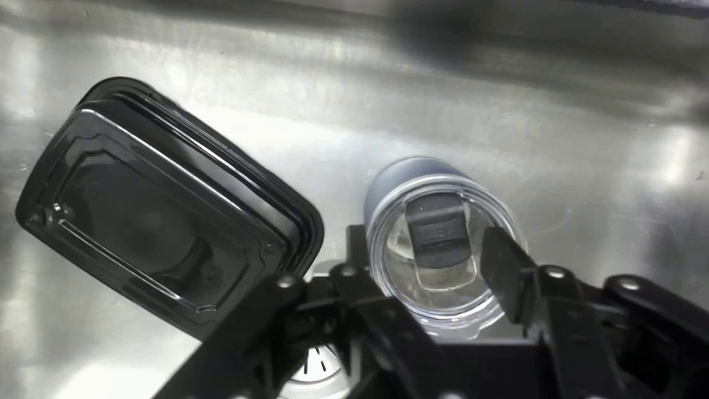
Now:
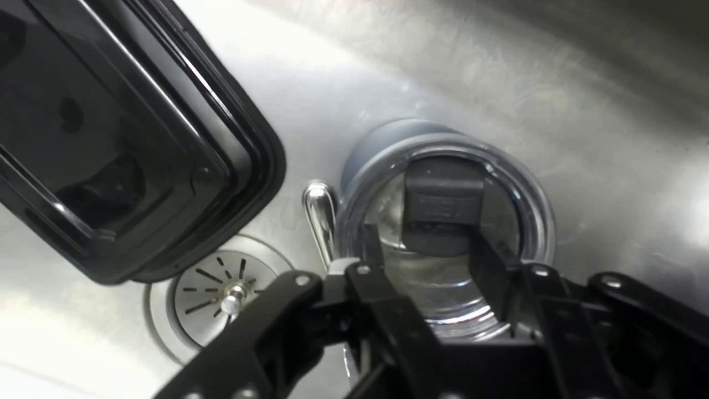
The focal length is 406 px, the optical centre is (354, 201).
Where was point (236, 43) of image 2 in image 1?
[266, 146]
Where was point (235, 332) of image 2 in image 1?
on the gripper
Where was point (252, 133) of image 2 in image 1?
[292, 207]
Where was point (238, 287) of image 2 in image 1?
hidden
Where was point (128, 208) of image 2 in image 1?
[221, 285]
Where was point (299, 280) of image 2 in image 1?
on the gripper
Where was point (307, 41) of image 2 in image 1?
[316, 131]
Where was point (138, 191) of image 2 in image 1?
[225, 271]
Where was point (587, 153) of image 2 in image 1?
[553, 155]
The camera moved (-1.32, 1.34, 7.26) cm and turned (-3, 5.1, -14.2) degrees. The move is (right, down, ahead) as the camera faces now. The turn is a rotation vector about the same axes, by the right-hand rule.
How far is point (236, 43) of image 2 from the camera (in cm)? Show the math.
Same point in image 1: (266, 146)
Lens distortion: small
Without the rotation = (266, 146) rotated by (3, -5.1, 14.2) degrees = (246, 98)
Disparity in y = 98 − 43 = 55 px
Pixels from centre = 98 − 201 = -103 px
Depth = (focal length × move down − pixels from centre × move ahead) / disparity = (406 × 1.34 − (-103) × 7.26) / 55 = (544.04 − (-747.78)) / 55 = 1291.82 / 55 = 23.5 cm
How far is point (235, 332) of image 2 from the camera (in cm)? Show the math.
Same point in image 1: it moves with the camera, so can't triangulate
Estimated depth ≈ 9.6 cm
